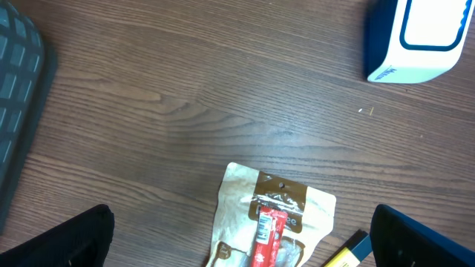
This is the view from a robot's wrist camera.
the snack bag seen at (253, 189) distance to camera ... 12.5 inches.
fingertips to the yellow highlighter along approach axis ... 5.8 inches.
the yellow highlighter L-R distance from jaws ... Right: 6.2 inches.
left/right shift for the snack bag seen at (253, 189) ... Right: 0.8 inches.
